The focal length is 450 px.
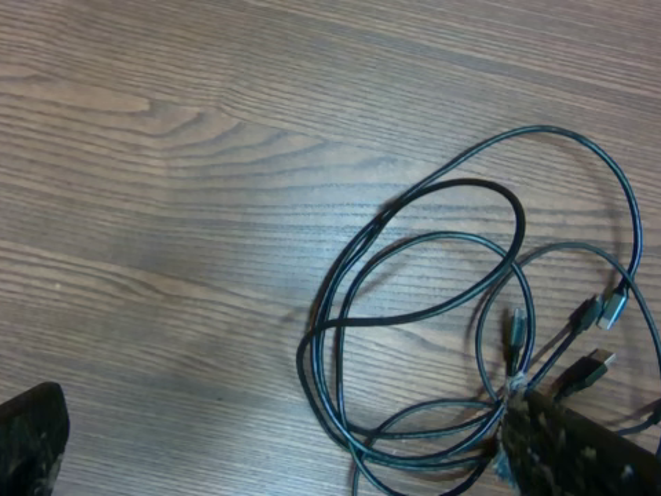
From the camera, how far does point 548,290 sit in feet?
1.175

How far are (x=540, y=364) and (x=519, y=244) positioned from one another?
93mm

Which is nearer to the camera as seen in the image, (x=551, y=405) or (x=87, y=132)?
(x=551, y=405)

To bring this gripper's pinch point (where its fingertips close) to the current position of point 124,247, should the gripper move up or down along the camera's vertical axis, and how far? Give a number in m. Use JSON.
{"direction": "up", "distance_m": 0.034}

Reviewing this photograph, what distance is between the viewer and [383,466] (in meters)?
0.332

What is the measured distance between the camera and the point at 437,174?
0.346 metres

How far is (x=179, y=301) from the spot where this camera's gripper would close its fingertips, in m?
0.238

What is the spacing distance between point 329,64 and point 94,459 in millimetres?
333

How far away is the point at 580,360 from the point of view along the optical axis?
1.179ft

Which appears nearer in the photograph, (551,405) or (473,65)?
(551,405)

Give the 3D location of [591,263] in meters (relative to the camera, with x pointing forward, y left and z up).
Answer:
(0.365, -0.201, -0.012)

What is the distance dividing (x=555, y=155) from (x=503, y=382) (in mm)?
180

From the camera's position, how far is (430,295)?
342 mm

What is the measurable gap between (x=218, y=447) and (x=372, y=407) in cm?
11.5

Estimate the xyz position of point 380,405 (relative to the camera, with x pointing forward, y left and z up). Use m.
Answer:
(0.332, -0.036, -0.116)

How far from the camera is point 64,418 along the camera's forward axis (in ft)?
0.299

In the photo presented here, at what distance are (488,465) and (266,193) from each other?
0.261 metres

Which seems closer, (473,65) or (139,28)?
(139,28)

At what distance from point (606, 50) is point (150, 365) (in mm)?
428

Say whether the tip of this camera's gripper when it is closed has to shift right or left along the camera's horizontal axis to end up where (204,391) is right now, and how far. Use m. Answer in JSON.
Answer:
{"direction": "left", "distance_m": 0.080}

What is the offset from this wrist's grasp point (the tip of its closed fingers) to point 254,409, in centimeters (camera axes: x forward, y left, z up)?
(22.2, 4.5, -8.2)

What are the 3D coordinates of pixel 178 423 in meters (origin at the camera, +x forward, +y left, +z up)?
(0.308, 0.108, -0.125)

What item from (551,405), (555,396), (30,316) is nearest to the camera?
(551,405)

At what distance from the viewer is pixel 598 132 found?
37.1 cm

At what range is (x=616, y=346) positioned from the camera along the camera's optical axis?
365 millimetres

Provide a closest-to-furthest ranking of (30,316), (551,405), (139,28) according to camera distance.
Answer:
(551,405) → (30,316) → (139,28)

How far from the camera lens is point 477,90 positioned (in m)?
0.356
